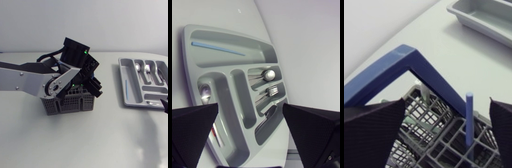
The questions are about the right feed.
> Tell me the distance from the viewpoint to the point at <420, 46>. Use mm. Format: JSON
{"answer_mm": 486}
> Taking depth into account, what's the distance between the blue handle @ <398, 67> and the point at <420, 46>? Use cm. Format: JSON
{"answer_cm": 39.7}
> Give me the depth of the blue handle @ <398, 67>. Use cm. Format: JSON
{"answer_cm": 9.9}
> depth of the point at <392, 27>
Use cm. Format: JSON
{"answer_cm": 60.4}
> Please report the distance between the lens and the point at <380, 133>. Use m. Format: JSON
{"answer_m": 0.084}
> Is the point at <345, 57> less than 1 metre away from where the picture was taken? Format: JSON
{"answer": true}
